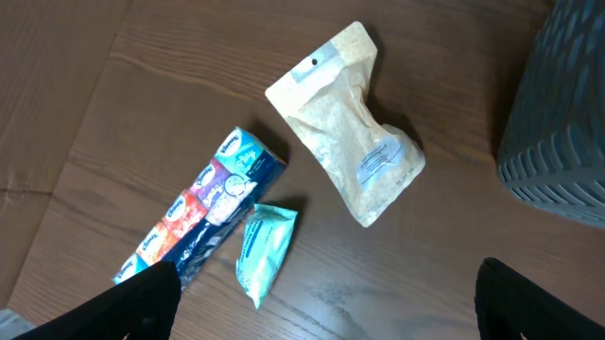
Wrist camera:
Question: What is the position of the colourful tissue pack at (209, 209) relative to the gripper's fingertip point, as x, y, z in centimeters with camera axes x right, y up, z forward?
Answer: (-11.8, -1.5, 28.6)

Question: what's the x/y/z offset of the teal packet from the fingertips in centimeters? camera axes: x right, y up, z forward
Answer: (-4.1, -3.1, 27.7)

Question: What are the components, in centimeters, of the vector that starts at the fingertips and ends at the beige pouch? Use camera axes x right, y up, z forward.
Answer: (7.8, 4.9, 26.2)

